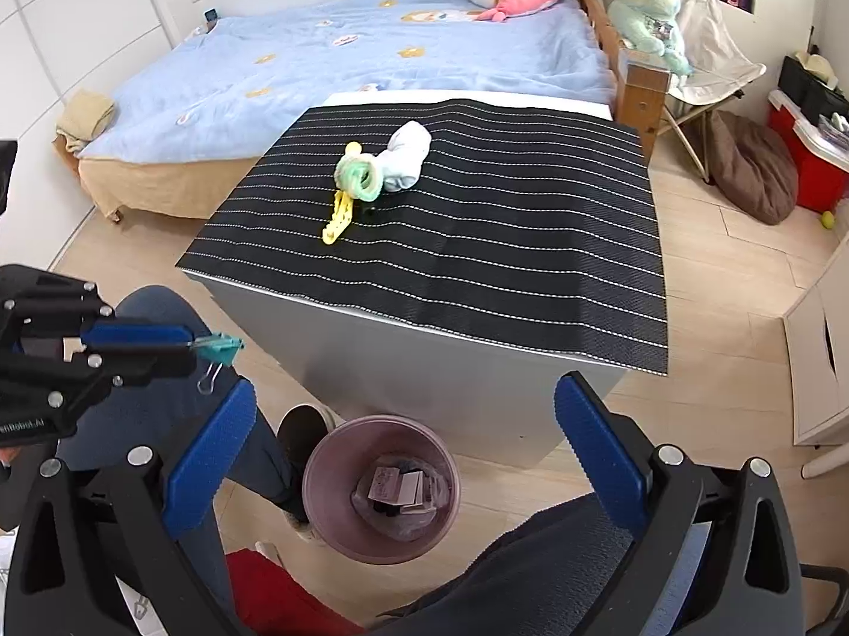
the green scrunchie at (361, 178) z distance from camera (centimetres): 29
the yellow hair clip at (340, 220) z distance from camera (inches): 12
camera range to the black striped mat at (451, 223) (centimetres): 29
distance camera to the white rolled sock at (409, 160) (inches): 12
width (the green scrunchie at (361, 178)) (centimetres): 4
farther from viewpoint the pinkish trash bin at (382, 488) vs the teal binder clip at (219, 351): pinkish trash bin
